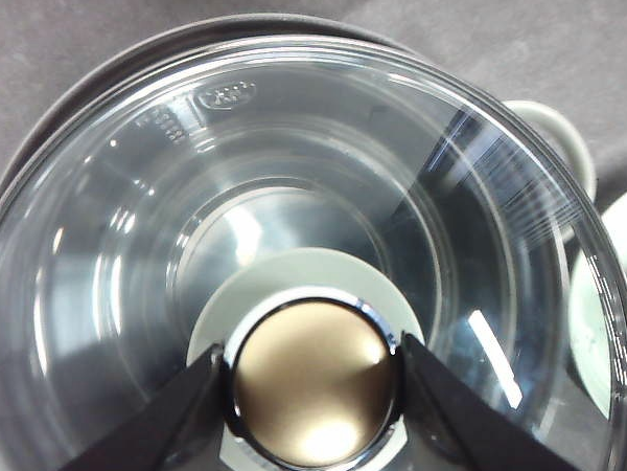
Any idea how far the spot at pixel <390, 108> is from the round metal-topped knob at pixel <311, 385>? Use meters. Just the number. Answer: 0.131
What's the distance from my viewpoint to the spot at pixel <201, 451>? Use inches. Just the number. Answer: 3.7
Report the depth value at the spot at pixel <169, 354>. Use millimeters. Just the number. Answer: 275
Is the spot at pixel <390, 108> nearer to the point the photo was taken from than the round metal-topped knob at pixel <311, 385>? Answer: no
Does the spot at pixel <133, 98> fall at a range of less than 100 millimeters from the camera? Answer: no
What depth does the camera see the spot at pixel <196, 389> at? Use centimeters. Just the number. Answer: 9.7
